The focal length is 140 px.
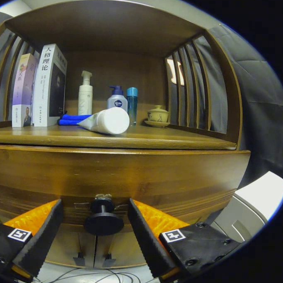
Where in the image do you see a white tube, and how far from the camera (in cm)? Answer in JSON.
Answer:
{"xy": [106, 120], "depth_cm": 15.7}

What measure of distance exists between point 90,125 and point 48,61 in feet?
0.77

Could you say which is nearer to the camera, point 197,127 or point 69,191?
point 69,191

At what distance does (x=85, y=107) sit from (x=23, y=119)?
17.9 centimetres

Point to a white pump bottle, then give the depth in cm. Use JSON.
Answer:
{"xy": [85, 94], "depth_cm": 35.4}

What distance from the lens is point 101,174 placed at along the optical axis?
0.432ft

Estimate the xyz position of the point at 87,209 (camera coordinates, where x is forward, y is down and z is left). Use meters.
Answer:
(0.135, 0.095, 0.059)

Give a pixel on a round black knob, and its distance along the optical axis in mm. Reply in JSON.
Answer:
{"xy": [103, 219], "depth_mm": 108}

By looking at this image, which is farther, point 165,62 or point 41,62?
point 165,62

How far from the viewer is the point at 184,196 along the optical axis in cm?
17.5

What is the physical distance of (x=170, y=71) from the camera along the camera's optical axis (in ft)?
1.63

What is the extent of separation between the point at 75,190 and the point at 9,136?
0.386 feet

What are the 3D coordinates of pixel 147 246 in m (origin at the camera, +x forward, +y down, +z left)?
(0.073, 0.088, -0.013)

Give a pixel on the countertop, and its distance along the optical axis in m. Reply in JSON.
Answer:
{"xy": [96, 137], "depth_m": 0.141}

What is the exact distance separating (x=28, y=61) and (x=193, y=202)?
0.50 metres

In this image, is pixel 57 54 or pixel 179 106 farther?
pixel 179 106

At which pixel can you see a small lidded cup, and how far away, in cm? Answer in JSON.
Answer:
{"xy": [158, 116], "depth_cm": 43.3}

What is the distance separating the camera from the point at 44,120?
0.787ft

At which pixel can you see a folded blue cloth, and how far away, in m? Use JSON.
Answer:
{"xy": [73, 118], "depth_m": 0.300}

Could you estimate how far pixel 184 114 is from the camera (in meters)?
0.45

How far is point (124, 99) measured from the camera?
1.270 feet

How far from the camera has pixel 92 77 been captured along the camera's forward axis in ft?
1.46

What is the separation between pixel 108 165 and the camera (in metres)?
0.13
